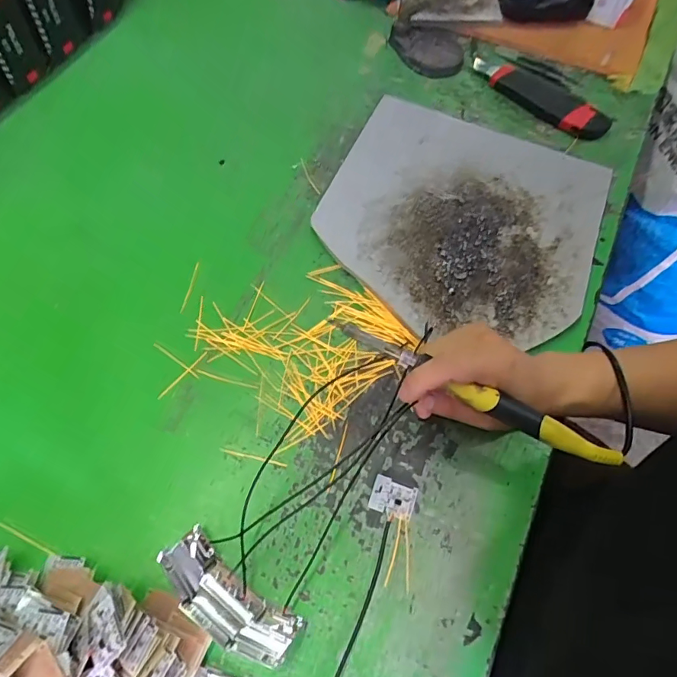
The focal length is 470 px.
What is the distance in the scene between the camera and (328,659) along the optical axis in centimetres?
30.4

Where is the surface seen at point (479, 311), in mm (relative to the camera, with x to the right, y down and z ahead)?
(122, -23, 407)

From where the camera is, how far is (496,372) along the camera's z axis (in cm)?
30.7

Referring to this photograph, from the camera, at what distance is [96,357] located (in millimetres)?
388

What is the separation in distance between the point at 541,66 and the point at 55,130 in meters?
0.53

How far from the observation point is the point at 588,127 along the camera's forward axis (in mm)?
497

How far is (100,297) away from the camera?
41.1cm

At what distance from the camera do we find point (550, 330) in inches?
15.84

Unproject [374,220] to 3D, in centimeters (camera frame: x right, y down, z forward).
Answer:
(3.4, -11.0, 44.0)

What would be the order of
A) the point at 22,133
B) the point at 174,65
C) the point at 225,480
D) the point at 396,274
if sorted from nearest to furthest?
the point at 225,480 → the point at 396,274 → the point at 22,133 → the point at 174,65

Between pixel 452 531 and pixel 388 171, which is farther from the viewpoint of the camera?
pixel 388 171

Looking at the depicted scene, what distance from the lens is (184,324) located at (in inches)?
15.96

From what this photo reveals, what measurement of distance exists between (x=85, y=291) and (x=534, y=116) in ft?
1.66

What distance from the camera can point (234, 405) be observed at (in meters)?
0.38

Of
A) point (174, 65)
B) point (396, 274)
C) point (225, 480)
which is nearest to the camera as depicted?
point (225, 480)

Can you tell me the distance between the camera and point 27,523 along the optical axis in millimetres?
333

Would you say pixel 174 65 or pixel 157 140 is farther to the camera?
pixel 174 65

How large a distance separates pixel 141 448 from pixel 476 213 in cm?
35.9

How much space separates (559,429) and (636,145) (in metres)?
0.37

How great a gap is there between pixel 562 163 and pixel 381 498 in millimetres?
396

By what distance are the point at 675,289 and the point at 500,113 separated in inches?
17.22

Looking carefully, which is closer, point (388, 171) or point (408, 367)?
point (408, 367)

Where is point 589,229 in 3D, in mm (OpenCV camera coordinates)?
(244, -106, 459)
